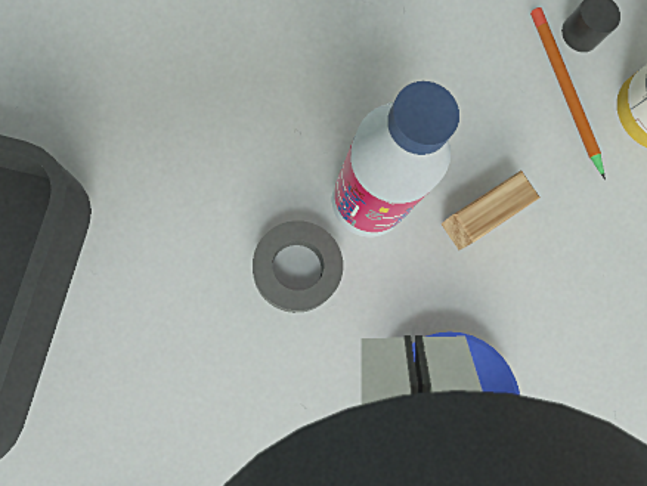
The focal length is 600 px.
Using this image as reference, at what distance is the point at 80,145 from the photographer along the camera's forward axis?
39.1 cm

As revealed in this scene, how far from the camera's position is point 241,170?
399 mm

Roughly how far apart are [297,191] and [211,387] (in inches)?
5.38

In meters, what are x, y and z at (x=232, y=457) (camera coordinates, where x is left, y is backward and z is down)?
(0.055, -0.364, 0.129)

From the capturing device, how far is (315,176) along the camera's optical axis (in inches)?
15.87

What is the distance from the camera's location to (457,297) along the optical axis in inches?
15.61

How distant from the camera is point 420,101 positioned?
25.9 cm

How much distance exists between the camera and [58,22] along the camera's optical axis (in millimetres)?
406

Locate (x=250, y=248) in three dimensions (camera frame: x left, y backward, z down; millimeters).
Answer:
(47, -389, 4)

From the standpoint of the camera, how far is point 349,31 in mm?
426

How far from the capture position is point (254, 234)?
1.284ft

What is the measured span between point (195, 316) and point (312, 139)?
14.0cm

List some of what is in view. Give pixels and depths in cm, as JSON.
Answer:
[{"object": "pen", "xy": [567, 89], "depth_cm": 42.7}, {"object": "bottle", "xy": [396, 158], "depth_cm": 27.8}, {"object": "cylinder", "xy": [591, 22], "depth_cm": 41.6}, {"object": "block", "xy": [489, 210], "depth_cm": 37.7}]
